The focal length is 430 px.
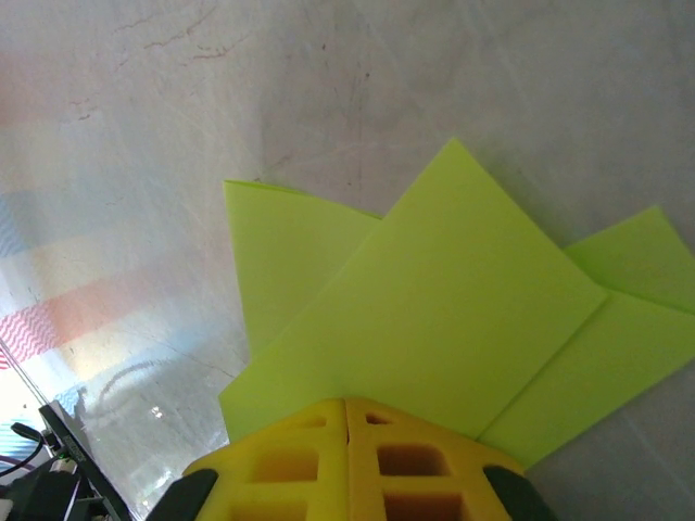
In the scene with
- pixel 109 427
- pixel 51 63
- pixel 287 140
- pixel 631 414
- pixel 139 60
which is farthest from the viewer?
pixel 109 427

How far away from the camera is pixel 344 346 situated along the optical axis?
82mm

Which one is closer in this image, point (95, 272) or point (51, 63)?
point (51, 63)

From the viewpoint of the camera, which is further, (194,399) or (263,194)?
(194,399)

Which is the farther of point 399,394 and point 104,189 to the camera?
point 104,189

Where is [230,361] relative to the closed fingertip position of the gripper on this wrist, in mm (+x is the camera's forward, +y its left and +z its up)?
(31, 34, 6)

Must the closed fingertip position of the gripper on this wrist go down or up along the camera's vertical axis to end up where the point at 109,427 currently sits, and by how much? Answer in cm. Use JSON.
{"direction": "down", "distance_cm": 7.9}

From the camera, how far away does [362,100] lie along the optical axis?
62mm

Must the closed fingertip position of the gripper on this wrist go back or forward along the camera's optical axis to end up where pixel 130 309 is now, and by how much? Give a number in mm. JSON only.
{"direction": "forward", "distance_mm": 74}

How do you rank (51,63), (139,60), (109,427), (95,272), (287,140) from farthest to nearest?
(109,427)
(95,272)
(51,63)
(139,60)
(287,140)

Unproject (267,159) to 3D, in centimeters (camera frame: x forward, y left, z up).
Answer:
(8.0, 1.4, 1.9)

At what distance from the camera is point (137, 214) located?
12.9cm

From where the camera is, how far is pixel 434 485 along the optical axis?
2.32 inches

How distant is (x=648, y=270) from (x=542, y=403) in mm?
24

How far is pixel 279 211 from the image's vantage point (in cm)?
8.2

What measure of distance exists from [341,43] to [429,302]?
0.132 feet

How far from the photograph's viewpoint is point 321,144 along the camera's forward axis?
70 mm

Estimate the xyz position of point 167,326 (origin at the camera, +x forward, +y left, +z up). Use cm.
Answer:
(14.6, 6.0, -2.2)

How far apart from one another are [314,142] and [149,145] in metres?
0.059

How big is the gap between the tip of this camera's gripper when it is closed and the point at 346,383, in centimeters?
1.3

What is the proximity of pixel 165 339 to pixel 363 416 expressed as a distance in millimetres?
99

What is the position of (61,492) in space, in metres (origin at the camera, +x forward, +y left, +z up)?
(0.095, 0.063, -0.052)

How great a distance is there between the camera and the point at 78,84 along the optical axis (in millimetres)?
123

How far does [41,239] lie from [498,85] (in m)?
0.246

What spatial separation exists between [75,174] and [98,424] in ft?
0.792

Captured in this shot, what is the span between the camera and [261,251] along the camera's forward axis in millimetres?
91

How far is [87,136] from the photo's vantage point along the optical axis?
132 mm
